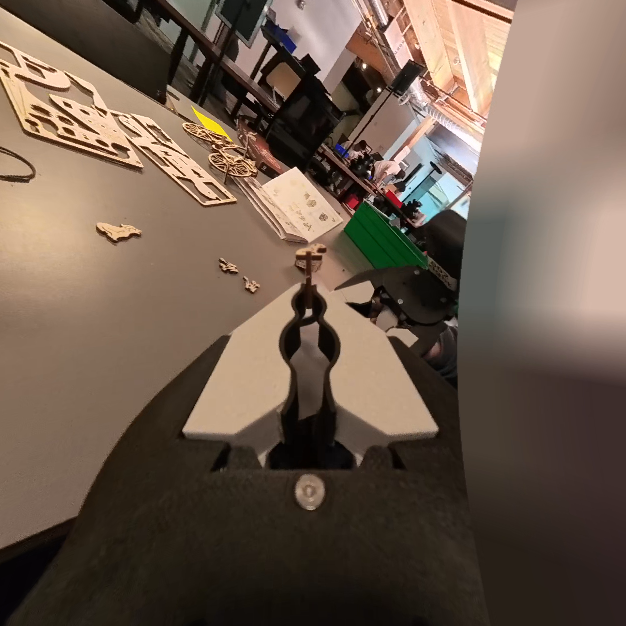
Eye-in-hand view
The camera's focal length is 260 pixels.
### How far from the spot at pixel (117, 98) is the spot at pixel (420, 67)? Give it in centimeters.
372.2

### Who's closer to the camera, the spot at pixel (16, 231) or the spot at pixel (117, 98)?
spot at pixel (16, 231)

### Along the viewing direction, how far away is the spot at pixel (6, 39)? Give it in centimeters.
28.4

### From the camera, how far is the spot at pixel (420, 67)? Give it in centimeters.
285.4

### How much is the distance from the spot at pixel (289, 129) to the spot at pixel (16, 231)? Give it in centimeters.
238.7

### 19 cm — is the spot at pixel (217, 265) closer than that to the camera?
No.

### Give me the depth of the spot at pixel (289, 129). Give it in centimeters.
208.7

